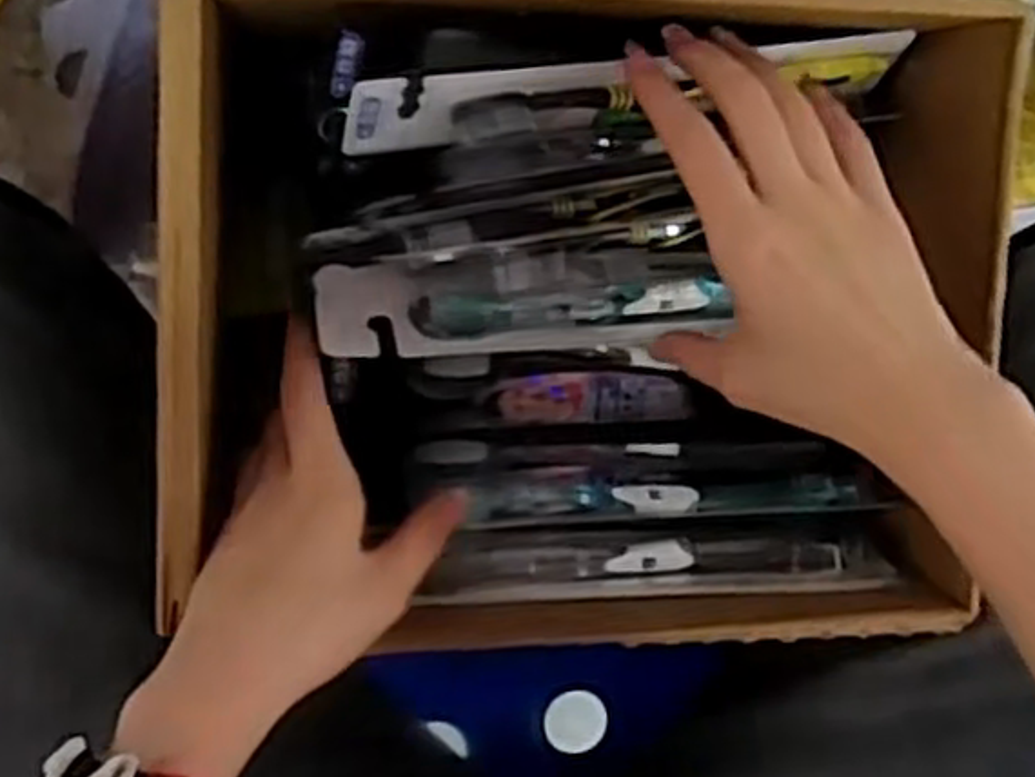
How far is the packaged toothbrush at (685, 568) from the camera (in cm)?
48.3
